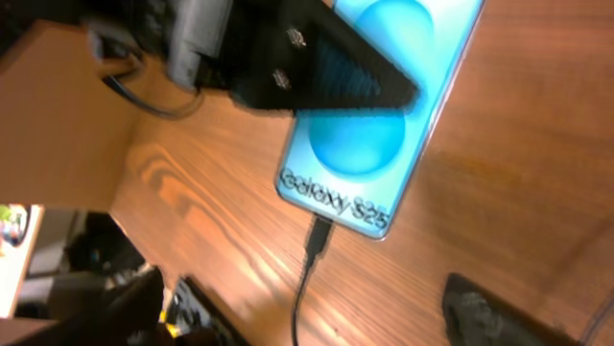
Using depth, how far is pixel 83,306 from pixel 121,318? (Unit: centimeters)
273 cm
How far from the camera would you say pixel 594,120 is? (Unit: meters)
0.27 m
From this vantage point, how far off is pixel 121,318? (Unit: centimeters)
7 cm
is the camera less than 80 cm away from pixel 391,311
yes
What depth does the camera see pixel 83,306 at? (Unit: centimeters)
216 cm
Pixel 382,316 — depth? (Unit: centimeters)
35 cm
